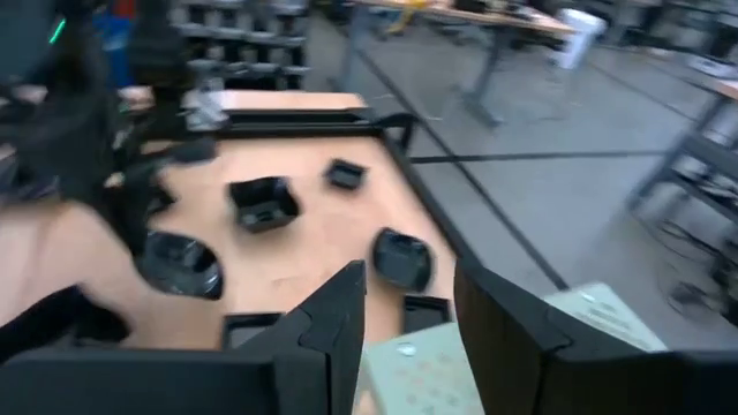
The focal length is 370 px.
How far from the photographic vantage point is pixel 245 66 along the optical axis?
2.105 metres

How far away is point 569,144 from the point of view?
9.830 feet

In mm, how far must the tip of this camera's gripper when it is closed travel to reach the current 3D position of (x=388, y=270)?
358

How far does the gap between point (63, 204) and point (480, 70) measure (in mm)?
4052

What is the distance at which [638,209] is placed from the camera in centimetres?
245.0

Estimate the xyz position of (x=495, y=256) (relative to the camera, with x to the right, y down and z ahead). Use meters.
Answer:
(0.611, 0.226, 1.826)

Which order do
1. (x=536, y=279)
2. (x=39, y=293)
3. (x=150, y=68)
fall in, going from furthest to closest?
(x=536, y=279) > (x=150, y=68) > (x=39, y=293)

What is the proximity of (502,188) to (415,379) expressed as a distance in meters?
2.242

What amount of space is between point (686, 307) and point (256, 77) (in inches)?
101.44

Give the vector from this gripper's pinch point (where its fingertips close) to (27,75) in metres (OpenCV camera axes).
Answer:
(-0.226, -0.103, 0.124)

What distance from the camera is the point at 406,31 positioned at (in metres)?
4.483

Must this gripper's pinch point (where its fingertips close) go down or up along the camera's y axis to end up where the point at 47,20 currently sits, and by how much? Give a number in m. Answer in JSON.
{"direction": "up", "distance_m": 0.138}

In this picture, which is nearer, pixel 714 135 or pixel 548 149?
pixel 714 135

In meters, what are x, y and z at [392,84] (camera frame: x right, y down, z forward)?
(0.192, -1.074, 3.200)

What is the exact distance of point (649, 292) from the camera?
1856 millimetres

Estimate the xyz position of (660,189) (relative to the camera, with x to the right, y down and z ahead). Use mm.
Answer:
(2021, -144, 2584)

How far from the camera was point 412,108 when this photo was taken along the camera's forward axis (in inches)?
115.09

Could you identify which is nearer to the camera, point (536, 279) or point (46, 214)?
point (46, 214)

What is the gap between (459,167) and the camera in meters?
2.386

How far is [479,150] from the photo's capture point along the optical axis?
261.8cm

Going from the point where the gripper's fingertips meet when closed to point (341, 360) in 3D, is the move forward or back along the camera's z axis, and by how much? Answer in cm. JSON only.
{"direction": "back", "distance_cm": 4.1}

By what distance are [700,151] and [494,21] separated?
1419 millimetres

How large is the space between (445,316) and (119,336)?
0.337 m

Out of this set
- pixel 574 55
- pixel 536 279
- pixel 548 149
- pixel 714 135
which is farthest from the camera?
pixel 574 55

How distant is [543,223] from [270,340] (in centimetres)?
229.6

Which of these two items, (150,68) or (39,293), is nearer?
(39,293)

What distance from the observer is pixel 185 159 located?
32.9cm
